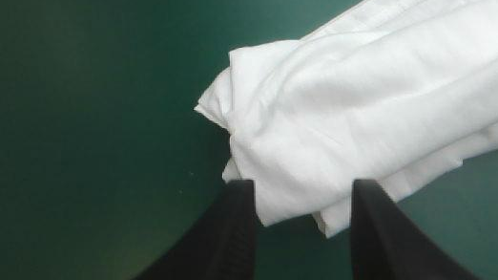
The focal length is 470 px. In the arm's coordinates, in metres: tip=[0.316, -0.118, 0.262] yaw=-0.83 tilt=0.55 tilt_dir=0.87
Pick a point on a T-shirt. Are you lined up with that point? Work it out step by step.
T-shirt: pixel (429, 74)
Where the gripper would land: (326, 192)
Offset right in the picture ≈ 0.061 m
Offset up in the picture ≈ 0.066 m
Picture right, in the arm's axes = (cos(yaw), sin(yaw)) = (cos(-0.83), sin(-0.83)) = (0.675, -0.738)
Picture up, in the arm's axes = (-sin(yaw), cos(yaw)) = (0.738, 0.675)
Move = offset right × picture right + offset up × picture up = 0.061 × (0.675, -0.738) + 0.066 × (0.738, 0.675) = (0.090, 0.000) m
New position = tip + move = (0.316, -0.118) + (0.090, 0.000) = (0.406, -0.118) m
Distance to move = √(0.090² + 0.000²) = 0.090 m
Lined up (within 0.02 m)? 0.090 ≥ 0.02, so no
